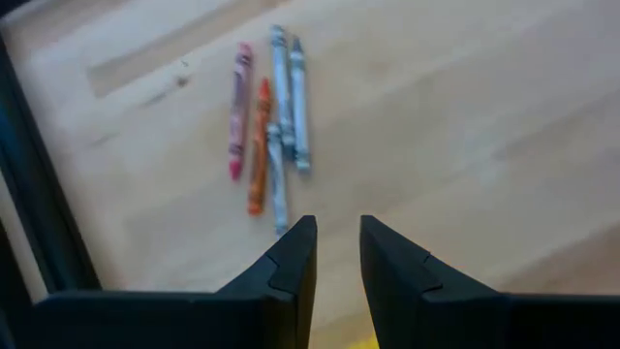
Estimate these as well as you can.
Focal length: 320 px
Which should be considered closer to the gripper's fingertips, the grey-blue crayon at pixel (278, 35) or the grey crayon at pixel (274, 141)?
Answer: The grey crayon.
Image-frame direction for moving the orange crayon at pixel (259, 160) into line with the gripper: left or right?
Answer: Right.
